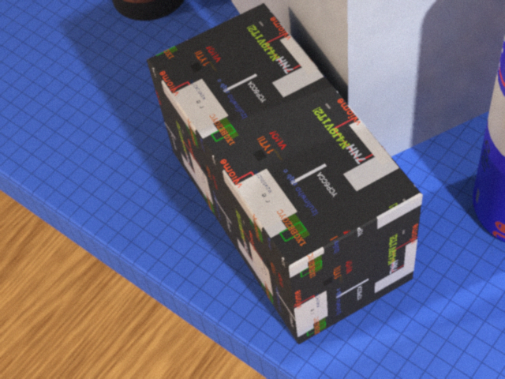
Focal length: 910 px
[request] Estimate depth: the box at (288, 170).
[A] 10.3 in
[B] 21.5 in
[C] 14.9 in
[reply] C
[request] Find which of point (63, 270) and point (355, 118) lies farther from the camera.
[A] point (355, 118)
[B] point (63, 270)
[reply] B
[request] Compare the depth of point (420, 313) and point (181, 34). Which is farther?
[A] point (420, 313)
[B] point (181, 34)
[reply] B
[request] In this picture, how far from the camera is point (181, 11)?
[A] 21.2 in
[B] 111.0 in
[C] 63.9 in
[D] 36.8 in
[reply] A
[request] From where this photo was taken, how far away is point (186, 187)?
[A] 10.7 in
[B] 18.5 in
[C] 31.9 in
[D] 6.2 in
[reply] B
